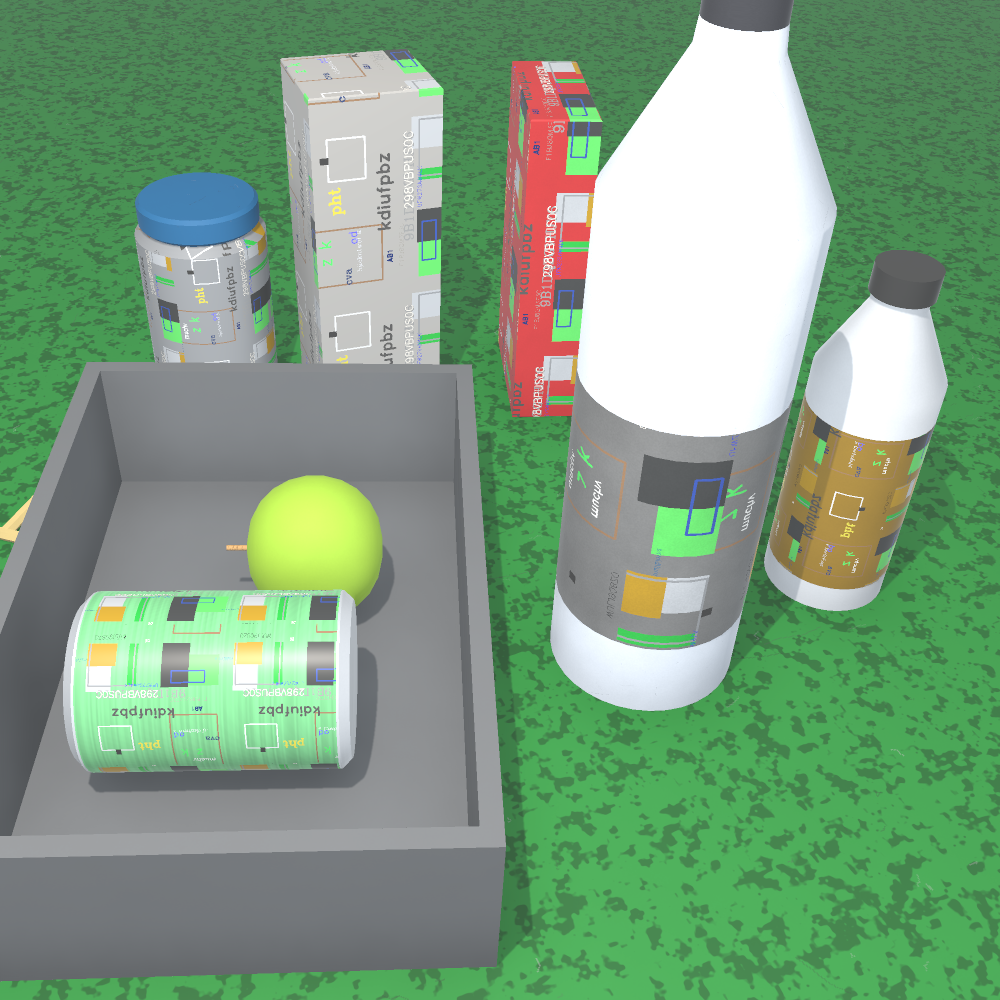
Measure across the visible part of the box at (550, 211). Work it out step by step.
True size: about 20.4 cm
Edges: (541, 416), (558, 61)
Size in the image = sqrt((558 - 541)^2 + (416 - 61)^2) = 355 px
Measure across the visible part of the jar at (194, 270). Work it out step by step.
True size: about 6.9 cm
Edges: (141, 275), (268, 264)
Size in the image = sqrt((268 - 141)^2 + (275 - 264)^2) = 127 px
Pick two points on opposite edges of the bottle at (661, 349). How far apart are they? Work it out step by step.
True size: about 8.4 cm
Edges: (579, 341), (800, 363)
Size in the image = sqrt((800 - 579)^2 + (363 - 341)^2) = 222 px
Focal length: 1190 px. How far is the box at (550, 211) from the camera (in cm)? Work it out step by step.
Distance = focal length * true size / size in the image = 1190 * 20.4 / 355 = 68.4 cm
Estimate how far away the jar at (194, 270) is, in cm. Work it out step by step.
Distance = focal length * true size / size in the image = 1190 * 6.9 / 127 = 64.7 cm
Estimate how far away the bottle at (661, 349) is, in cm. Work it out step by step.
Distance = focal length * true size / size in the image = 1190 * 8.4 / 222 = 45.0 cm
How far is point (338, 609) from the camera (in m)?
0.48
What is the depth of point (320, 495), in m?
0.54
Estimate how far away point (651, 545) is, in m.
0.48
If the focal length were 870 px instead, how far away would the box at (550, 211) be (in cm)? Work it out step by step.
Distance = focal length * true size / size in the image = 870 * 20.4 / 355 = 50.0 cm
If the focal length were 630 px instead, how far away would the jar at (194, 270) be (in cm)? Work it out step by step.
Distance = focal length * true size / size in the image = 630 * 6.9 / 127 = 34.2 cm
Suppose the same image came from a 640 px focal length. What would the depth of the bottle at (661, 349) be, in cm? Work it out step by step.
Distance = focal length * true size / size in the image = 640 * 8.4 / 222 = 24.2 cm
